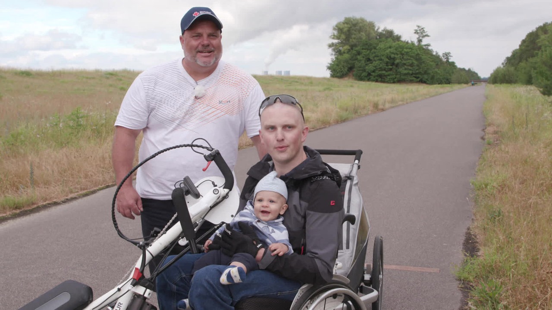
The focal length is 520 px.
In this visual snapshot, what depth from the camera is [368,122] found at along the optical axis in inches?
710

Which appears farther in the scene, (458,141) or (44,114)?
(44,114)

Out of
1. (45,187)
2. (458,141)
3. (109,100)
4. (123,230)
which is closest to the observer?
(123,230)

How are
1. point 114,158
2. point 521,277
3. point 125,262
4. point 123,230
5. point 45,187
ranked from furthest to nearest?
point 45,187, point 123,230, point 125,262, point 521,277, point 114,158

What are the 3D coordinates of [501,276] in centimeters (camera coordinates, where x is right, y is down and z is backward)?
(175, 95, -404)

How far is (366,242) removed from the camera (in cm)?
348

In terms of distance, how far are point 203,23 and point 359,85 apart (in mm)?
71353

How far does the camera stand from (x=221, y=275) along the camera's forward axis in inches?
87.3

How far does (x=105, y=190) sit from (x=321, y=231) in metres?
6.09

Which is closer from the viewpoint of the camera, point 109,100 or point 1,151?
point 1,151

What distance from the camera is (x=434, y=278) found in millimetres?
4652

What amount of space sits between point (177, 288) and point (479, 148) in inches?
407

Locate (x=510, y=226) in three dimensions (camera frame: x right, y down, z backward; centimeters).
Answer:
(227, 70, -505)

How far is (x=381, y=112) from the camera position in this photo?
2323 centimetres

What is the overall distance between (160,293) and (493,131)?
43.1ft

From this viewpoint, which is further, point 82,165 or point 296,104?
point 82,165

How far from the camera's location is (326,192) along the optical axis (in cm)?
253

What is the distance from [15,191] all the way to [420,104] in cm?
2499

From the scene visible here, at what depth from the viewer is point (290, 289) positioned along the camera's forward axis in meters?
2.43

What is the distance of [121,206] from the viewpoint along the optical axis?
3.05m

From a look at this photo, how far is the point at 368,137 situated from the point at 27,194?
8958 millimetres

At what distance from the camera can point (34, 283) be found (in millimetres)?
4574

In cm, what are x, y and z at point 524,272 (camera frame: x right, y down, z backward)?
(186, 88, -390)
